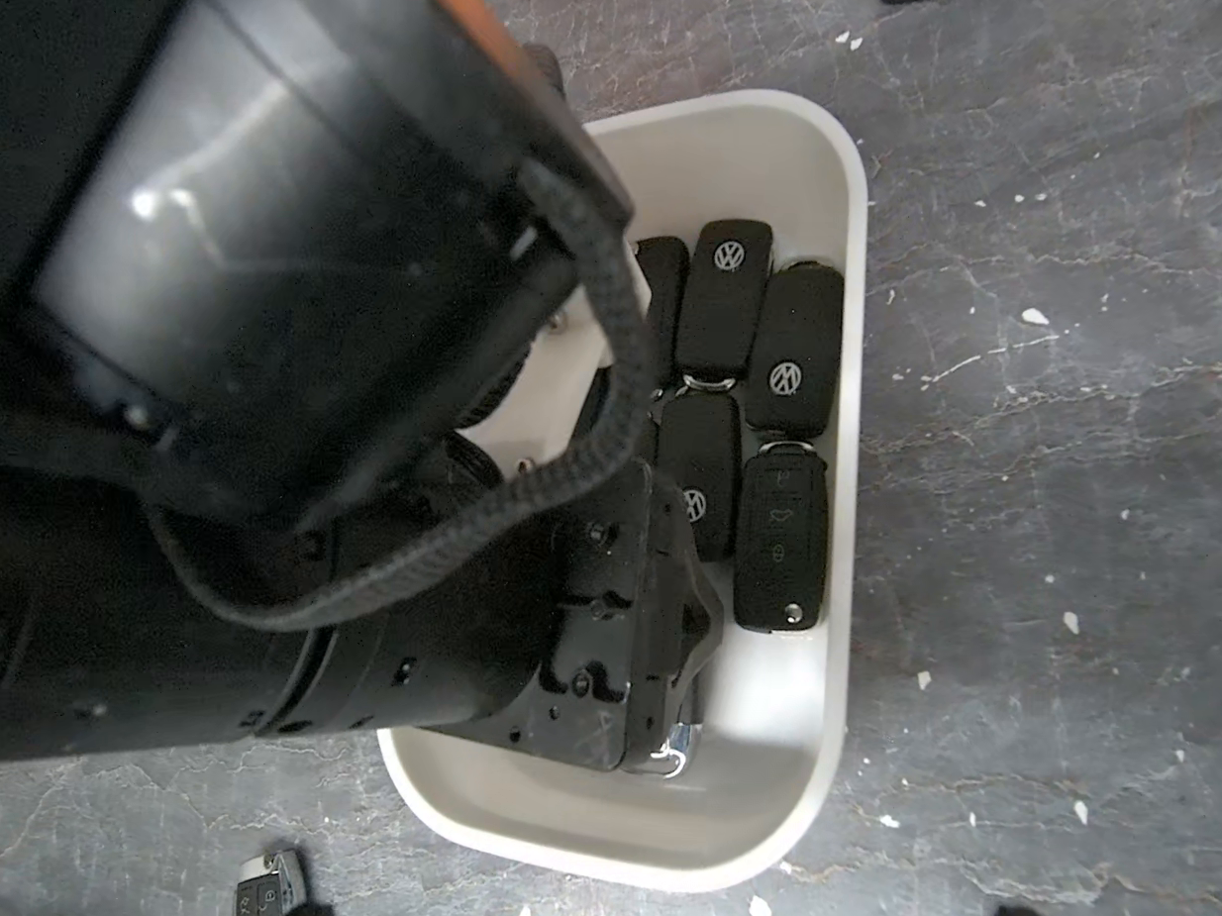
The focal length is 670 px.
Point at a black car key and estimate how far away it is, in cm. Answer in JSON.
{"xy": [801, 316], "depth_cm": 25.8}
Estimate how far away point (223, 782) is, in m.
0.35
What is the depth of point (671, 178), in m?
0.26
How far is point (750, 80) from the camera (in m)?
0.31
